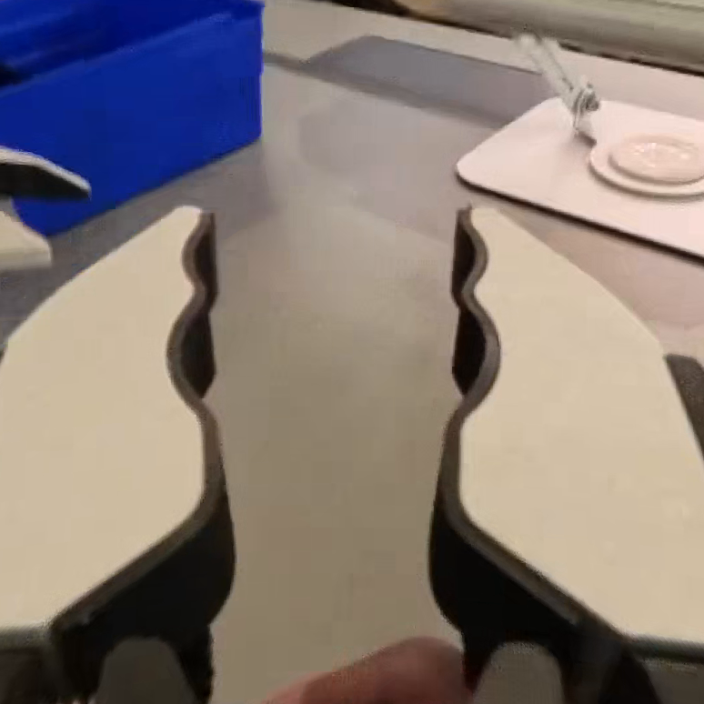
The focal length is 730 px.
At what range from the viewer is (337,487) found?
29.8 cm

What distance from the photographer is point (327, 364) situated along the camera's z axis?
1.157 feet

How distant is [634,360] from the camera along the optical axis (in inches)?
3.65

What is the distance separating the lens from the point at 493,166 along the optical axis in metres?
0.483

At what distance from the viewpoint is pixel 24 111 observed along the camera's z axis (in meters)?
0.391

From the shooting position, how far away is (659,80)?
1.924ft

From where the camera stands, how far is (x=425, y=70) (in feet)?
2.084

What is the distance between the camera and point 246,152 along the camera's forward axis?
0.531 metres

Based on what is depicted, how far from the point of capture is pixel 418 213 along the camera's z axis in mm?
451
